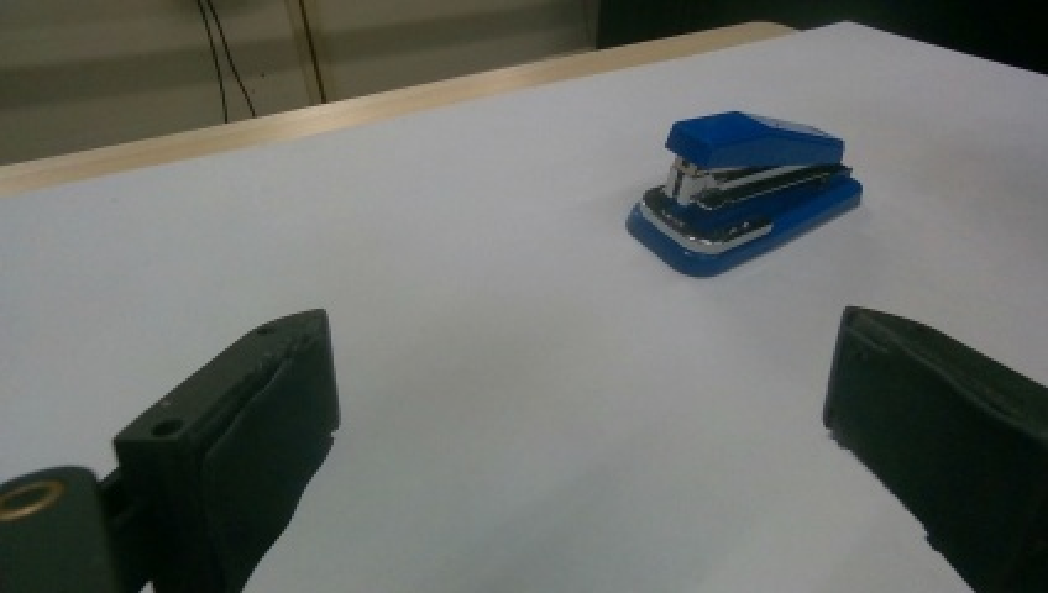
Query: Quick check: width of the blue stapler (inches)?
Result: ~2.8 in
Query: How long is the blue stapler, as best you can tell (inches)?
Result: ~4.5 in
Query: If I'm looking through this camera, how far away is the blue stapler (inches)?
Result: ~10.4 in
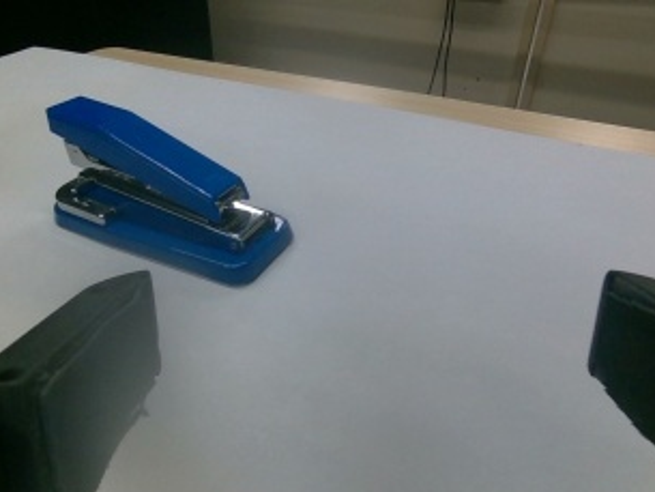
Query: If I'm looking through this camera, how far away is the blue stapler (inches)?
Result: ~9.2 in
